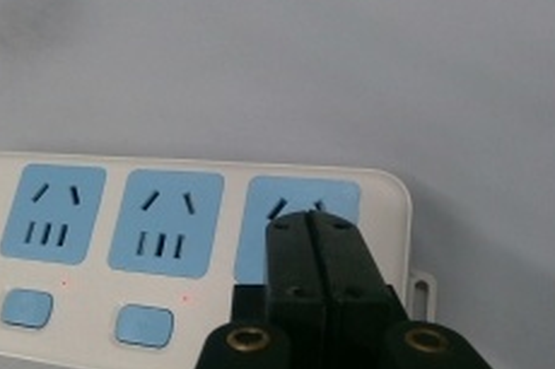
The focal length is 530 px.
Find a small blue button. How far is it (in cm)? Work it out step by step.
Pixel: (145, 324)
Edge pixels: (116, 322), (172, 329)
Span in pixels = √((172 - 116)² + (329 - 322)²) = 56 px
Actual span ≈ 1.8 cm
Depth = focal length × actual span / span in pixels = 530 × 1.8 / 56 = 17.0 cm
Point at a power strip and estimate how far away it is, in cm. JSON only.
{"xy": [88, 256], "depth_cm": 16.8}
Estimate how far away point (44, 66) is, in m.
0.239
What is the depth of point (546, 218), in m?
0.165
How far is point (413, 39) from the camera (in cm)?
19.6
